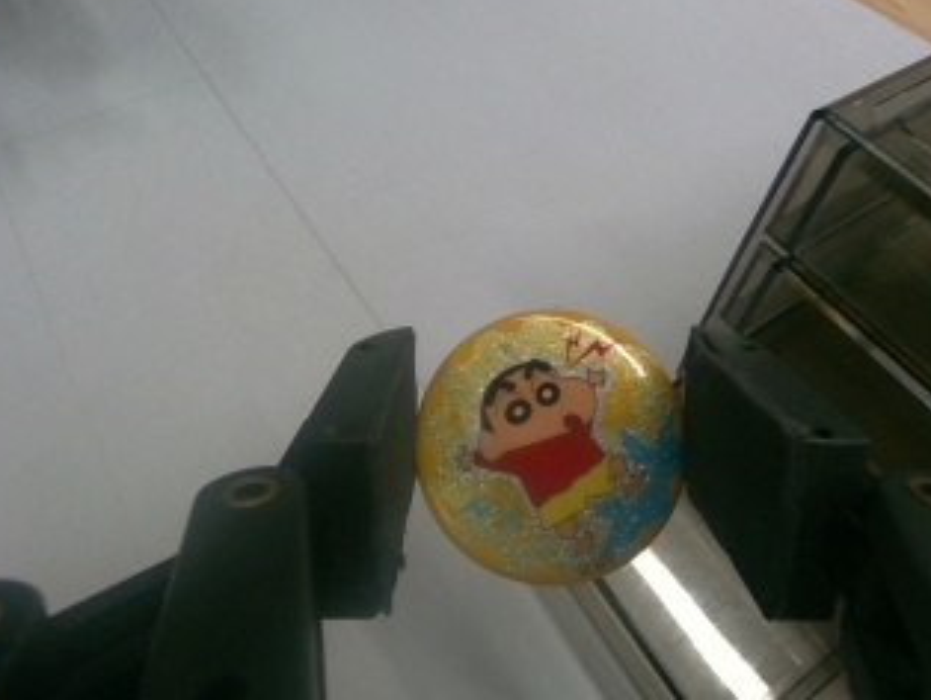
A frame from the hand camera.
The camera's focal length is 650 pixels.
Prompt: Estimate depth: the round badge. Answer in a sentence.
Response: That's 8.6cm.

Prompt: To pick up the round badge, how wide is it across? Answer in a sentence.
Response: That'd be about 3.5cm.

